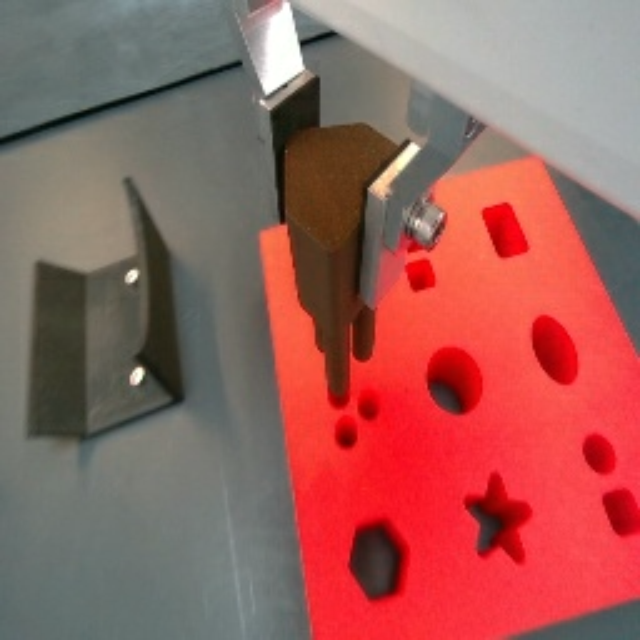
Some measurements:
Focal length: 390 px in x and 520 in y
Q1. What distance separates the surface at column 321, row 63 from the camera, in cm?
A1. Around 44 centimeters.

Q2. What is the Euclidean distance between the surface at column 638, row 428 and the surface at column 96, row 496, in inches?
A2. approx 15 inches

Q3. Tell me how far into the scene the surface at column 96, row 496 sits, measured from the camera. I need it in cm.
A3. It's roughly 29 centimeters from the lens.

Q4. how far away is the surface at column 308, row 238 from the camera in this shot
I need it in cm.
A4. 12 centimeters, roughly.

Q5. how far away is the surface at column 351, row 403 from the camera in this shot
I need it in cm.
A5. Somewhere near 25 centimeters.

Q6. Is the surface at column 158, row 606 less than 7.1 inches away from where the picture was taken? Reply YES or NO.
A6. NO

